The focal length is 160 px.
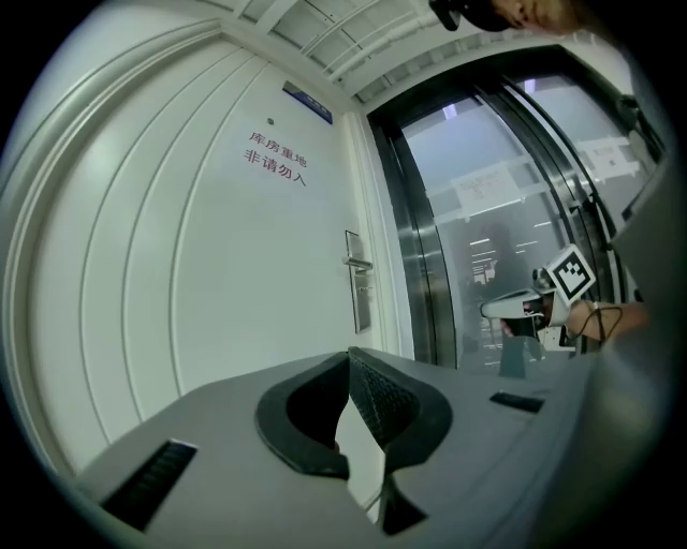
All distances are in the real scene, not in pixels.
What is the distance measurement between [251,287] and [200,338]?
4.97 inches

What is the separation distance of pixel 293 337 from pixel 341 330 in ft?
0.496

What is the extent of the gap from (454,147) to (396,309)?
1.042 m

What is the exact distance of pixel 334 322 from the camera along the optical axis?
42.1cm

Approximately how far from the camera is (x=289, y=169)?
0.400 m

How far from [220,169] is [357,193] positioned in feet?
1.668

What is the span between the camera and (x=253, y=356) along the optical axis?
254 millimetres

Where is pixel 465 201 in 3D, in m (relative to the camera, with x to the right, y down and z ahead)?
(0.651, -0.392, 0.716)

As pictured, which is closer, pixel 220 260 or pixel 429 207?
pixel 220 260

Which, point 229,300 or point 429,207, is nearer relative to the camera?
point 229,300

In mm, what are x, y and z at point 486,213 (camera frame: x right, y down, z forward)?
(725, -304, 645)

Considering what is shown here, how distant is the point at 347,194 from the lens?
597 mm

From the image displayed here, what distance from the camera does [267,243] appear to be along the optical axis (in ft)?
1.062

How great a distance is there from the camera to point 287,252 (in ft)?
1.173

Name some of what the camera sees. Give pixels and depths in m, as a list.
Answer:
- lock plate [359,296]: 0.511 m

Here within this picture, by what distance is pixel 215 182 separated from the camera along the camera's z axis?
9.77 inches

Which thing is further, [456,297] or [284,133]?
[456,297]

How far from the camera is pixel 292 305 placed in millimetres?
341
